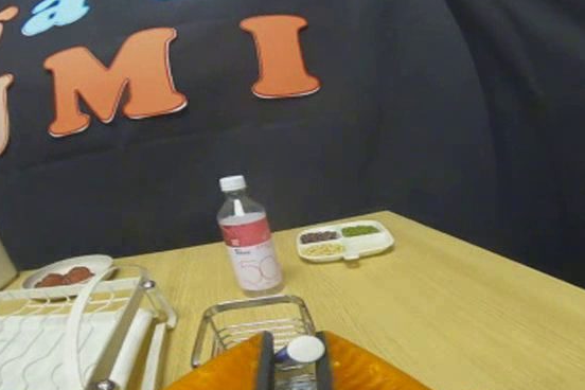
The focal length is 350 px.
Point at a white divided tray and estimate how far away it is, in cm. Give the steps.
Location: (347, 247)
Endpoints: (296, 248), (391, 234)
Apparent size = sqrt((391 - 296)^2 + (248 - 234)^2) = 96 px
Real size: about 16.4 cm
Distance = focal length * real size / apparent size = 350 * 16.4 / 96 = 59.8 cm
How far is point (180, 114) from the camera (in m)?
0.715
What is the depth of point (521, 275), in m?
0.371
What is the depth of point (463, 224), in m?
0.849
